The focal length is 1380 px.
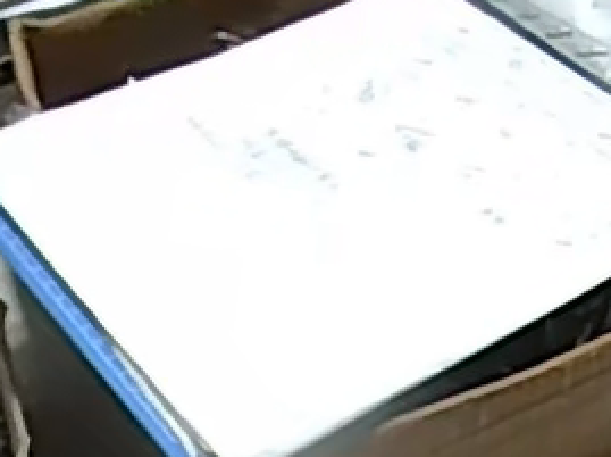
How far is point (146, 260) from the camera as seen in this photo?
1.898 ft

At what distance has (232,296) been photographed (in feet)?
1.848

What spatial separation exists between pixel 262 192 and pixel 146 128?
67 mm

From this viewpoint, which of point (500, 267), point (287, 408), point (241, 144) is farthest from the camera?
point (241, 144)

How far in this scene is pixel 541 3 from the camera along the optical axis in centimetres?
67.6

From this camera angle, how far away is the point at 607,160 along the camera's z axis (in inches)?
24.18

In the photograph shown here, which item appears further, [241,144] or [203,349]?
[241,144]

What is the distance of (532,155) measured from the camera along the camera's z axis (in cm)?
61.9

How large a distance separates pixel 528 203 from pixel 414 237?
54 millimetres

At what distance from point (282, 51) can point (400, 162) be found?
97 millimetres

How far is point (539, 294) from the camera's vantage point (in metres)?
0.547

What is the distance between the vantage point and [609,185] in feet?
1.970

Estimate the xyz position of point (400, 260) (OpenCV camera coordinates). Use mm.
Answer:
(40, 13, 573)

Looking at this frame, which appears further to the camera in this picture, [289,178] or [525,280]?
[289,178]

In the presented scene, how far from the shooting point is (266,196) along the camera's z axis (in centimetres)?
60.4

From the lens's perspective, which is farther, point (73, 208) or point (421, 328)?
point (73, 208)

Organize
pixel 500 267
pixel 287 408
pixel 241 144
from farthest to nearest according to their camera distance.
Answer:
pixel 241 144, pixel 500 267, pixel 287 408

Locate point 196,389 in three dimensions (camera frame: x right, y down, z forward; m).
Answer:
(-0.041, 0.061, 0.521)

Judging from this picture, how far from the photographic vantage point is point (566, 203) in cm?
59.4

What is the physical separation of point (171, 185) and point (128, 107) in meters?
0.054

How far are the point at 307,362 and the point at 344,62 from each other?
19.3 cm

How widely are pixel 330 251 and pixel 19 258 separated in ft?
0.417

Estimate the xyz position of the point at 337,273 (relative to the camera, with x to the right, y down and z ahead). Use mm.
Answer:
(13, 19, 570)
